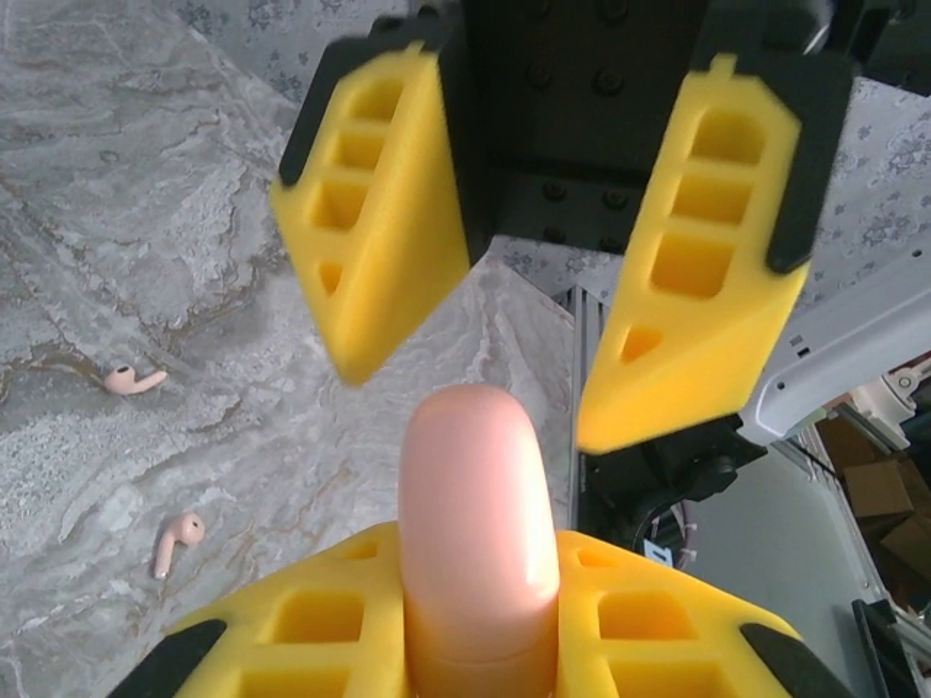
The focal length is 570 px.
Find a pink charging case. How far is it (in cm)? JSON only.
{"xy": [480, 540], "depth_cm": 6.7}
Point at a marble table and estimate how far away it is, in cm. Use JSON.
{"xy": [133, 175], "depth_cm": 40.2}
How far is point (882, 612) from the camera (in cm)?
70.2
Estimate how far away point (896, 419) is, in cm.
129.0
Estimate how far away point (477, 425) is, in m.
0.08
